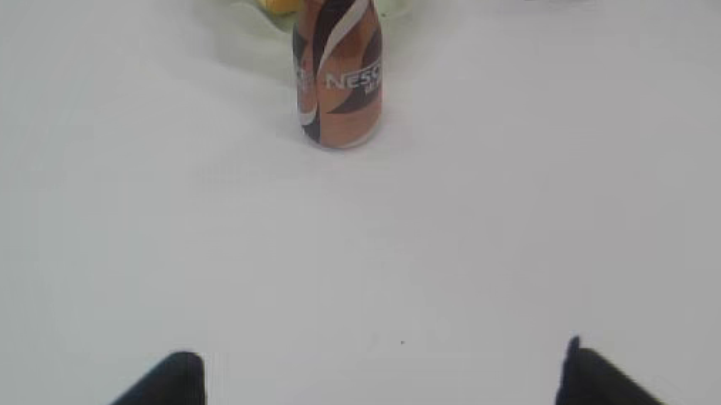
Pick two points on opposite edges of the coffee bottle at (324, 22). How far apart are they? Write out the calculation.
True size ≈ 5.0 cm
Opposite edges: (296, 22), (378, 22)
Size in the image = 378 - 296 = 82 px
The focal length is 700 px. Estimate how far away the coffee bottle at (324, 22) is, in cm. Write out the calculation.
Distance from the camera = focal length × true size / size in the image = 700 × 5.0 / 82 = 42.7 cm
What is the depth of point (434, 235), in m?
0.437
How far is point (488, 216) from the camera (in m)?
0.446
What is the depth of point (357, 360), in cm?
38.5
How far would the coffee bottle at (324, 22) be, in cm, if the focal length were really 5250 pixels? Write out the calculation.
Distance from the camera = focal length × true size / size in the image = 5250 × 5.0 / 82 = 320.1 cm
